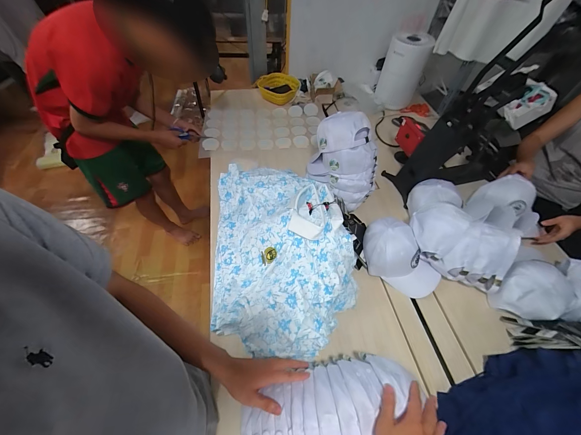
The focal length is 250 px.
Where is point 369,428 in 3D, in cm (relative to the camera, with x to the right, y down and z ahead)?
(13.4, 35.9, 42.9)

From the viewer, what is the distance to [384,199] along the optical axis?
1.039 meters

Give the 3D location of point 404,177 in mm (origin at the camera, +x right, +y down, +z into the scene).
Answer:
(439, -153, 970)

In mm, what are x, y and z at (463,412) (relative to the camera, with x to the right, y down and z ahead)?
(391, 440, 571)

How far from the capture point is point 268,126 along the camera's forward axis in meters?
1.241

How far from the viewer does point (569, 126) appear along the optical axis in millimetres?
1051

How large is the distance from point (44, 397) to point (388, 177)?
1.063m

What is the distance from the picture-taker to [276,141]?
3.764 feet

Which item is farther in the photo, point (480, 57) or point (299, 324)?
point (480, 57)

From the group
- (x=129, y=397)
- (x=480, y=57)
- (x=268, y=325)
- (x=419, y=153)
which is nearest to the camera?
(x=129, y=397)

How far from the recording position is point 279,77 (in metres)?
1.326

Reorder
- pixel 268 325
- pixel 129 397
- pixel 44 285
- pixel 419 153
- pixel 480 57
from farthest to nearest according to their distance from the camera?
1. pixel 480 57
2. pixel 419 153
3. pixel 268 325
4. pixel 129 397
5. pixel 44 285

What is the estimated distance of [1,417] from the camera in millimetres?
178

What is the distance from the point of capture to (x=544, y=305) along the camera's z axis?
2.228 ft

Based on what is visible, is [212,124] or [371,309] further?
[212,124]

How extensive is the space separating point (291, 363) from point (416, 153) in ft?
2.610

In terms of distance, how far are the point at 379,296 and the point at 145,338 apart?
0.638 meters

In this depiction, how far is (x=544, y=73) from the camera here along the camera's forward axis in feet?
5.242

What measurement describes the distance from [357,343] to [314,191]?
1.492 feet

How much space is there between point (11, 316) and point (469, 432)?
2.580 ft

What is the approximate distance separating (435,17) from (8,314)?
5.886 feet

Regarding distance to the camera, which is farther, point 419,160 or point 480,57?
point 480,57

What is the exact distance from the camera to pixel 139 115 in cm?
116.5
